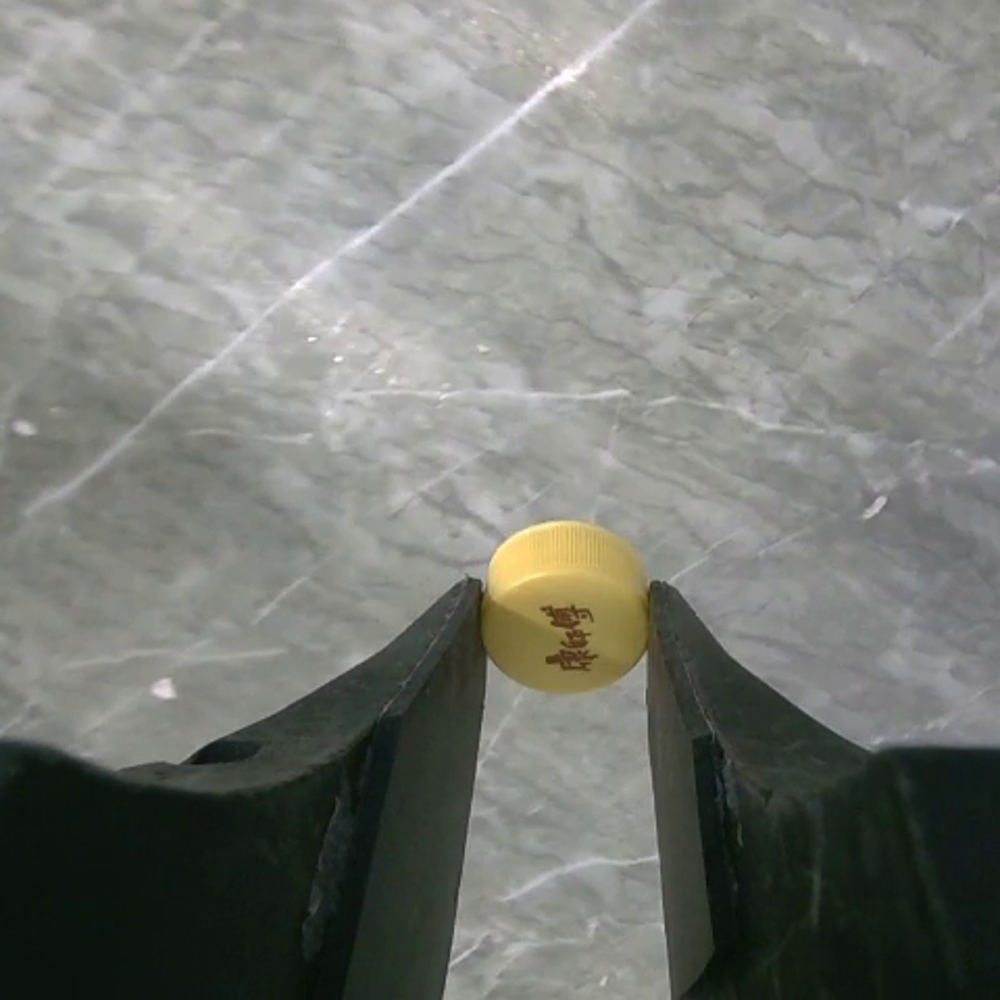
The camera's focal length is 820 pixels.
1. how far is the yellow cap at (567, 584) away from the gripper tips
1.5 centimeters
